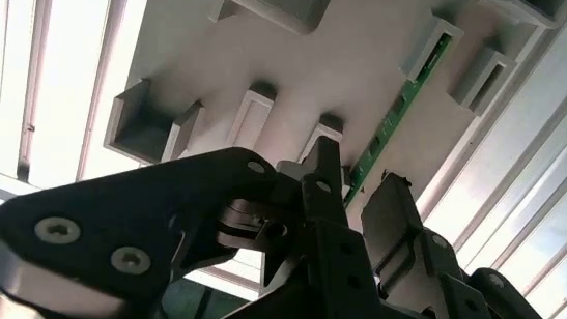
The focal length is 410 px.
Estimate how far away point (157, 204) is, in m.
0.085
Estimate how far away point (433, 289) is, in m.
0.102
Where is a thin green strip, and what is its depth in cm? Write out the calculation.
Pixel: (410, 88)
Endpoints: (351, 186), (445, 34)
Apparent size = √((445 − 351)² + (186 − 34)²) = 179 px
Actual size ≈ 10.7 cm
Depth = focal length × actual size / apparent size = 410 × 10.7 / 179 = 24.5 cm
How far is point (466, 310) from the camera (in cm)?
9.3
